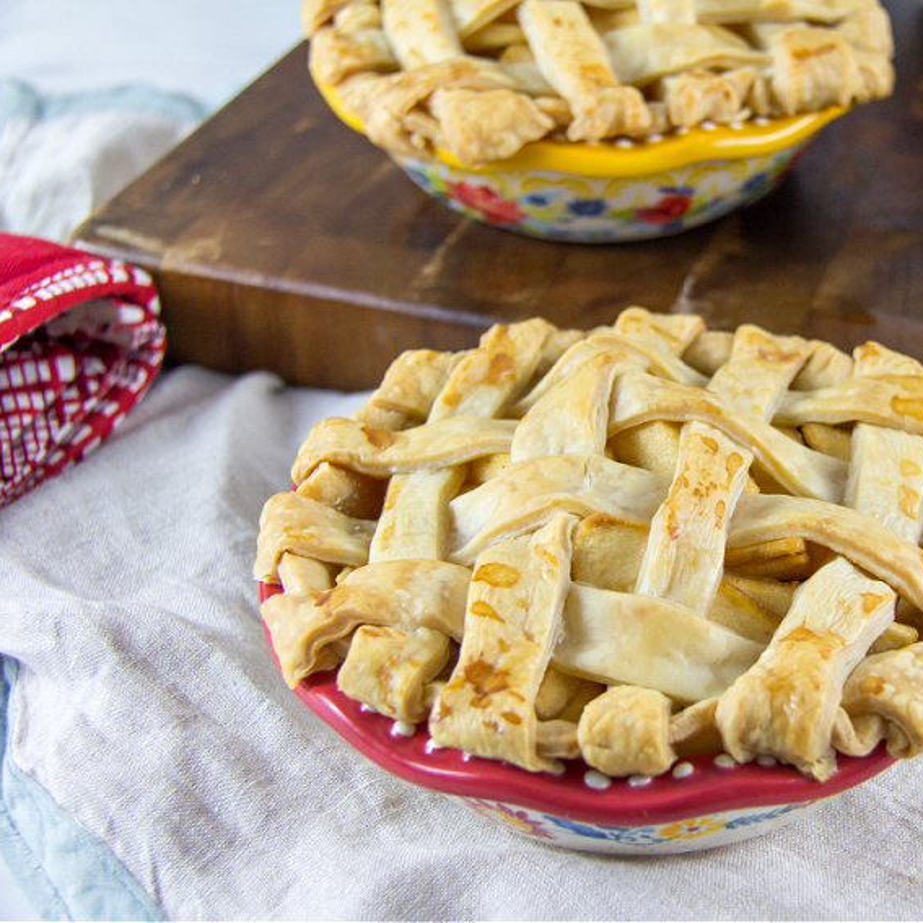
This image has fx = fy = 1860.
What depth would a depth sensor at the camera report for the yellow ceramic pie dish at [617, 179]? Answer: 53.3 cm.
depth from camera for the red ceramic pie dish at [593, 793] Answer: 36.1 cm.
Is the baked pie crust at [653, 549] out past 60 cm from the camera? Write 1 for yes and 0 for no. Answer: 0
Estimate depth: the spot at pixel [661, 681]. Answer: 36.9 cm.
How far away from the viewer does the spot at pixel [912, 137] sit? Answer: 64.7 cm.
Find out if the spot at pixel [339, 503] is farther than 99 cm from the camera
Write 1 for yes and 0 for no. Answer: 0
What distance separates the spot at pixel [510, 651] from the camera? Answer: 36.9 cm.
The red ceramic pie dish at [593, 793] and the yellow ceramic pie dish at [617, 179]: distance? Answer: 22.5 cm.
